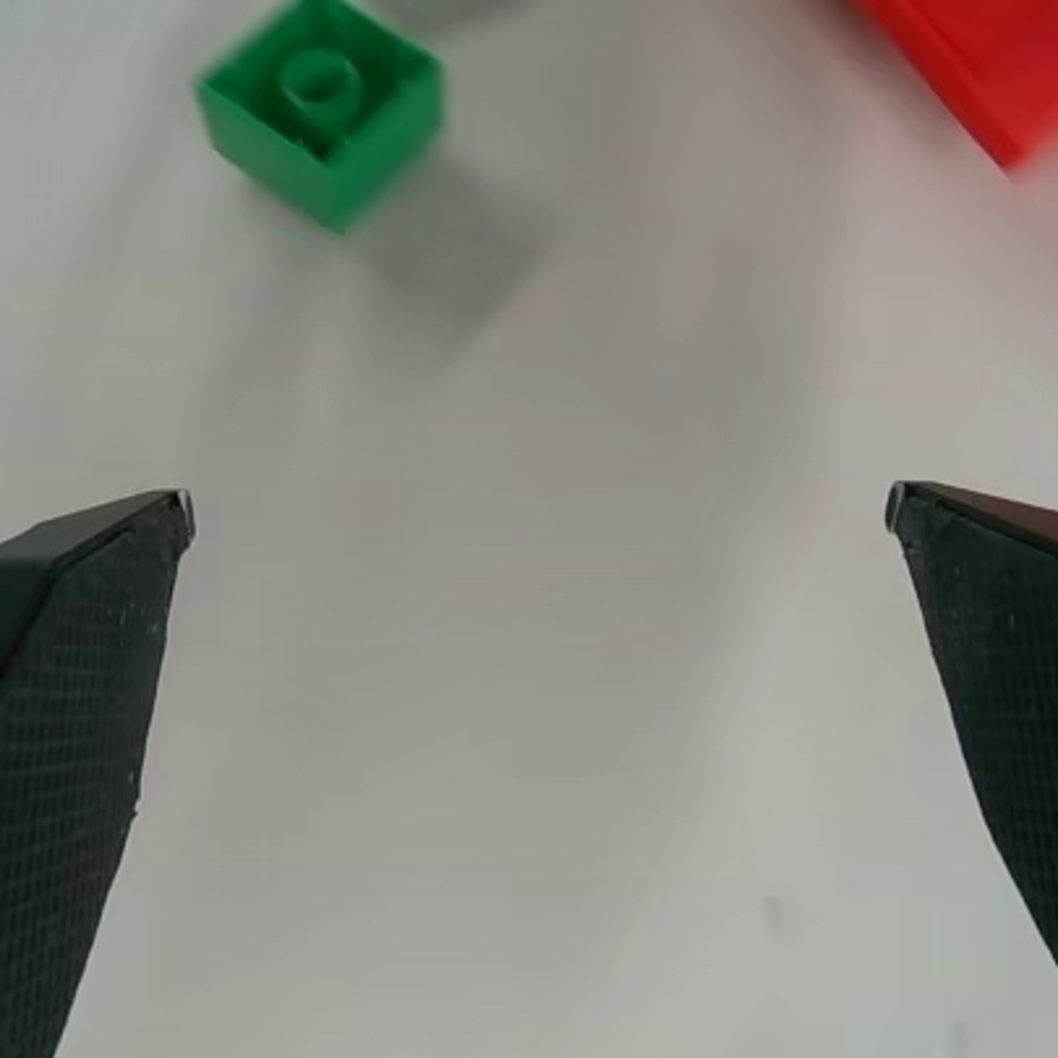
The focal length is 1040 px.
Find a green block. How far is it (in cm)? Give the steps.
Pixel: (322, 108)
Endpoints: (243, 45), (408, 163)
Apparent span = √((408 - 243)² + (163 - 45)²) = 203 px
Real span ≈ 3.6 cm
Depth = focal length × real span / apparent span = 1040 × 3.6 / 203 = 18.4 cm
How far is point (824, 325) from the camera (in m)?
0.192
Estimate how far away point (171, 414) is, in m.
0.186
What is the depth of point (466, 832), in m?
0.157
